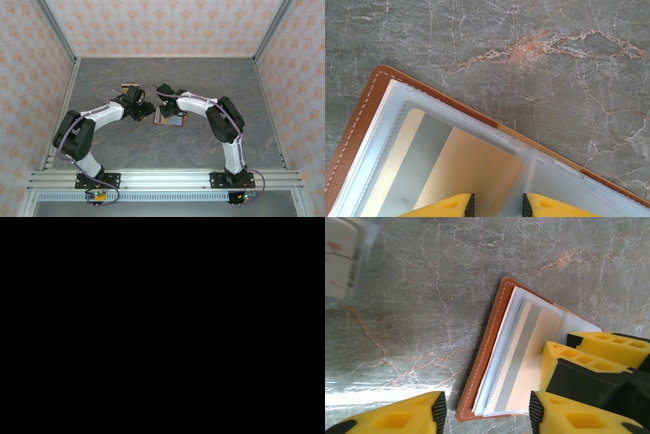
**Question:** What is the depth gap between the gripper fingertips and the holder near (357, 125), along the approach direction only?
**Answer:** The approach-axis offset between the TCP and the holder near (357, 125) is 17 millimeters.

**Question:** How far must the fingertips go to be at the tan card near (469, 168)?
**Answer:** Right now, the tan card near (469, 168) is 20 millimeters from the gripper tips.

**Question:** The holder near (357, 125) sideways from the fingers: how far?
**Answer:** The lateral move that lines the hand up with the holder near (357, 125) is 66 millimeters left.

